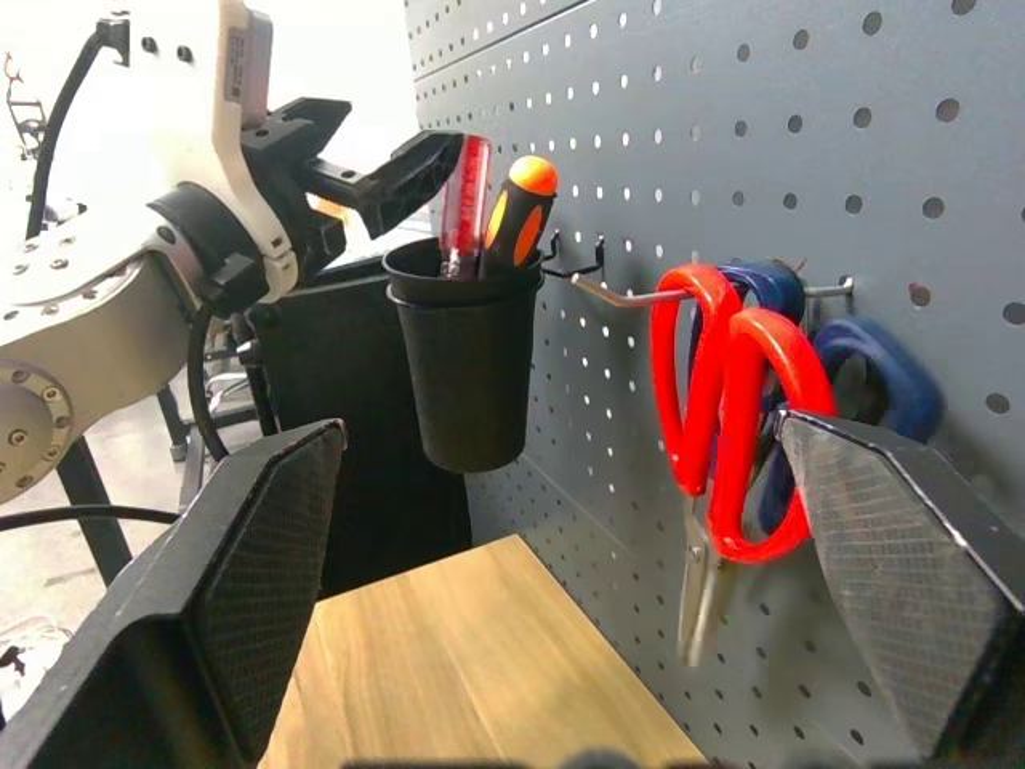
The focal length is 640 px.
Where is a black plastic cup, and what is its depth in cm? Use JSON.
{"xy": [468, 329], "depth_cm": 29.6}
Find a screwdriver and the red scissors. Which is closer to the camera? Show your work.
Screwdriver: pixel (524, 201), depth ≈ 26.5 cm
Red scissors: pixel (742, 337), depth ≈ 18.0 cm
Depths: 18.0 < 26.5
Closer to the camera: red scissors
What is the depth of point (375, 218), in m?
0.28
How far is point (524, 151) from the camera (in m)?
0.39
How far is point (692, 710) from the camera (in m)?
0.36
